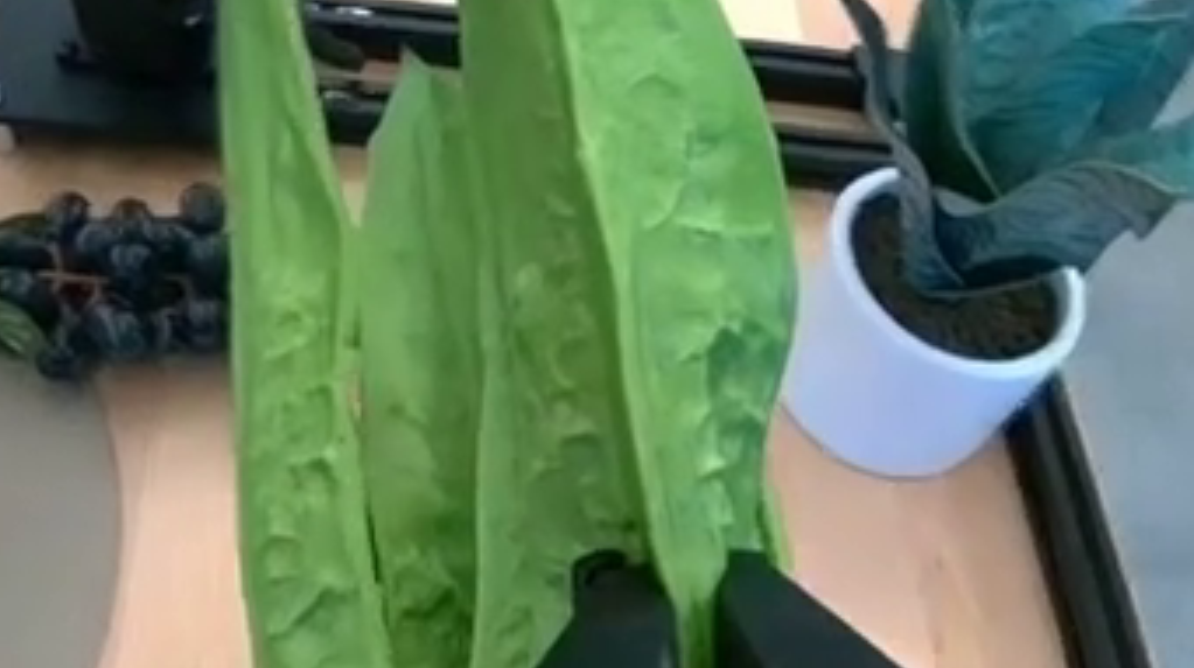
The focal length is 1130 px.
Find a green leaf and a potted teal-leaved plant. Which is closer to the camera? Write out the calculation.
Green leaf: pixel (306, 533), depth ≈ 13.8 cm
Potted teal-leaved plant: pixel (1020, 92), depth ≈ 34.3 cm
Depths: 13.8 < 34.3
Answer: green leaf
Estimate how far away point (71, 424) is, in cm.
39.8
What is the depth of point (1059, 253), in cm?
35.3
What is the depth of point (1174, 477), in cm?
145.9
